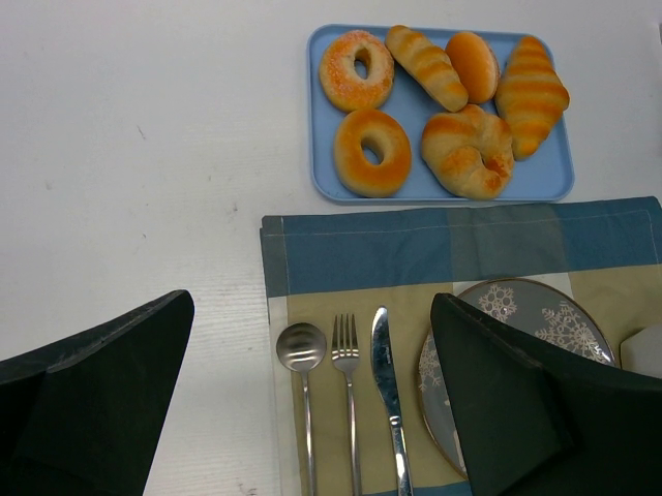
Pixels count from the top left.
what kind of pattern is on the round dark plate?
it has pale snowflake-like designs on it.
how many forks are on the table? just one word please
one
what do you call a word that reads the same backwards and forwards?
a palindrome
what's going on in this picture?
a gripper is over a white table with a tray of assorted breads and a place setting laid out on a cloth mat.
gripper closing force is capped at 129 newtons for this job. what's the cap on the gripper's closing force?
the closing force is capped at 129 newtons.
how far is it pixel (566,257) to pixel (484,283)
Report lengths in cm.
11.3 cm
